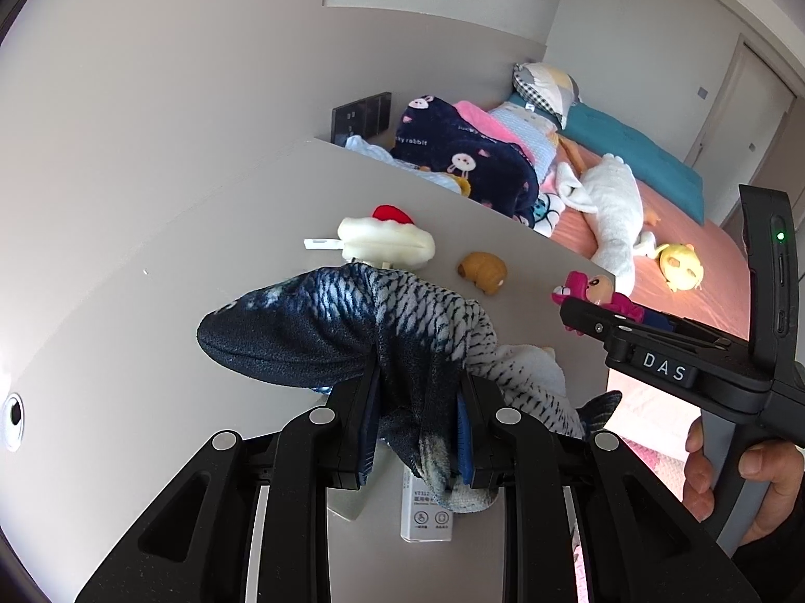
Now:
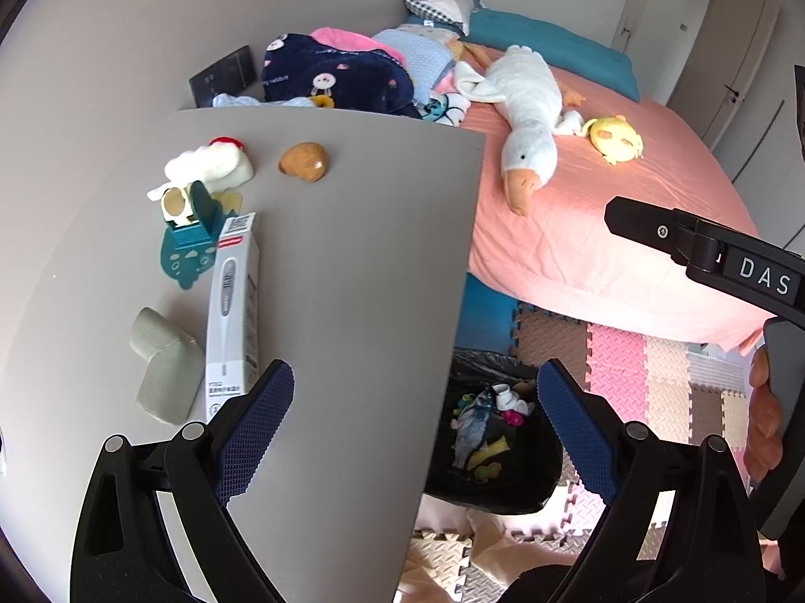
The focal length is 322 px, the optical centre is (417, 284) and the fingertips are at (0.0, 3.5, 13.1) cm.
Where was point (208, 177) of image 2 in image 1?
[397, 260]
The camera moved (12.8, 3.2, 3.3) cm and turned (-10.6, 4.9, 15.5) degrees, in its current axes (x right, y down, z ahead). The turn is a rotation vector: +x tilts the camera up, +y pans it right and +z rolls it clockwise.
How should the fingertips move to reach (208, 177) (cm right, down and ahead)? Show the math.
Same point in image 1: (397, 260)
Lens distortion: too large to triangulate
Depth by eye ≈ 22.2 cm
Right of the camera ≈ -17.9 cm
Down from the camera ≈ -9.1 cm
From the fingertips = (right, down, depth) - fingertips = (-17.9, -9.1, 22.2) - (0.0, 3.5, 13.1) = (-17.9, -12.6, 9.1) cm
Between the fingers? no
